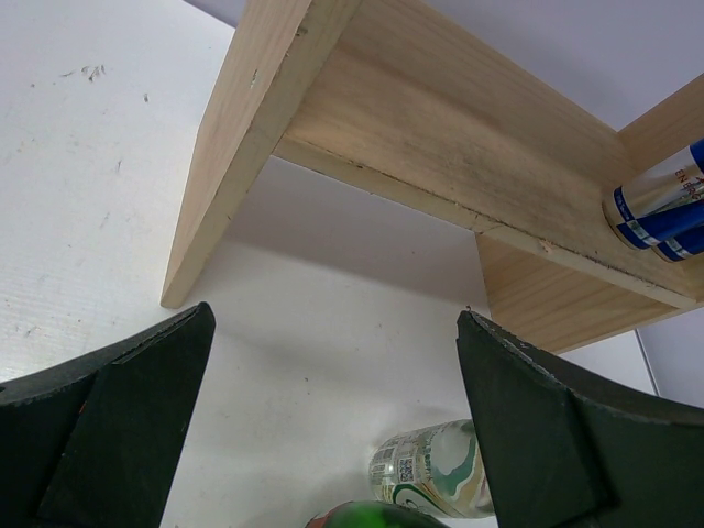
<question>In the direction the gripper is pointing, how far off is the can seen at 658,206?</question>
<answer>approximately 0.147 meters</answer>
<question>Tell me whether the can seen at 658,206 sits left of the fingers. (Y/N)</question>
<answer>N</answer>
